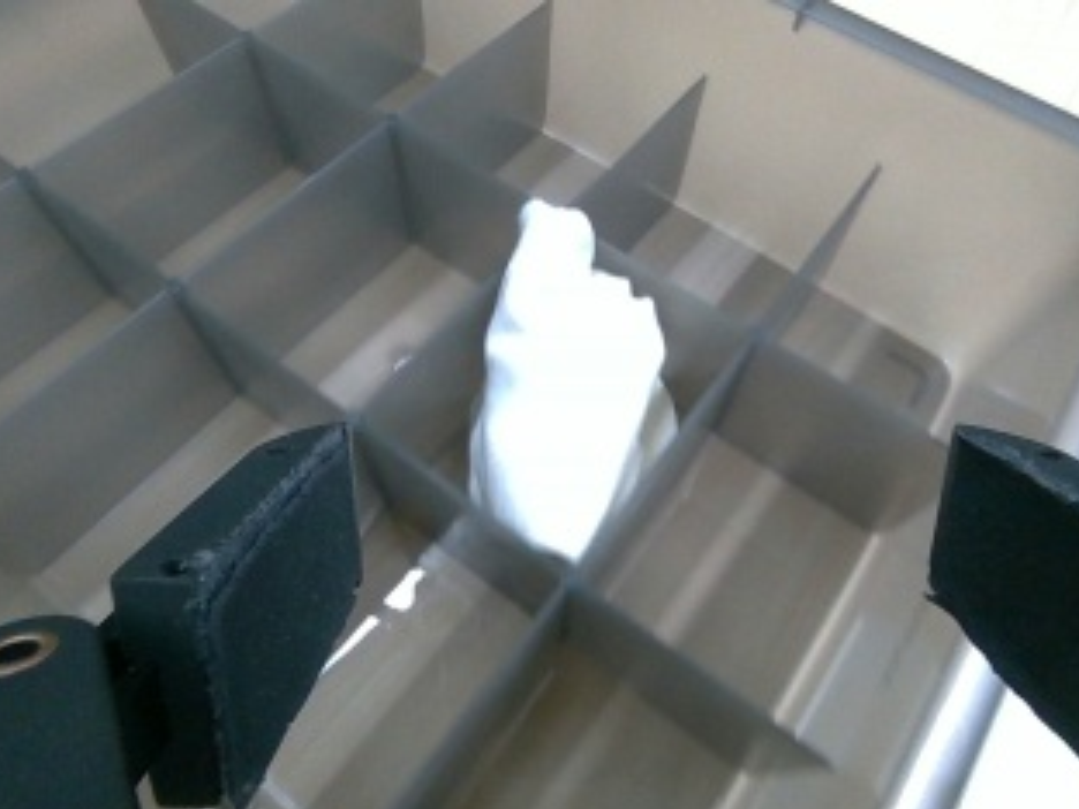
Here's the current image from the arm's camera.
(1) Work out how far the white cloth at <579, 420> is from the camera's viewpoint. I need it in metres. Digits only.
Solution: 0.167
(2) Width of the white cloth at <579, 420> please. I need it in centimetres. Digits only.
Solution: 4.9
